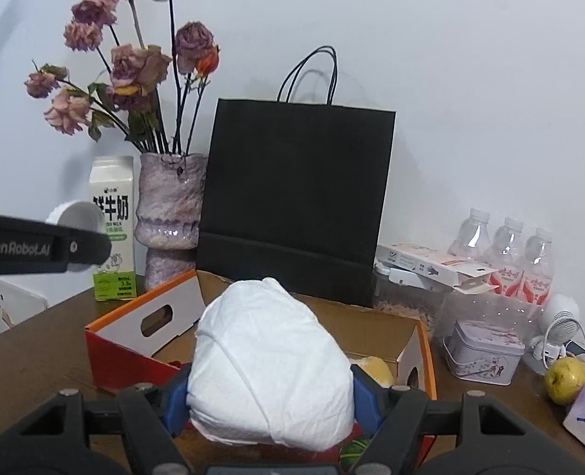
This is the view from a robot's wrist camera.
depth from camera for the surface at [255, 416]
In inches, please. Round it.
4

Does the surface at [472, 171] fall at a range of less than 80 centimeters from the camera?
Yes.

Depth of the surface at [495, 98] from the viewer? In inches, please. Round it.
18

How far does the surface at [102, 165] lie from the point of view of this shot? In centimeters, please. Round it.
48

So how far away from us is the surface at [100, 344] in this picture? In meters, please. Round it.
0.27

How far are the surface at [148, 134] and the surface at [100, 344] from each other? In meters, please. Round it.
0.33

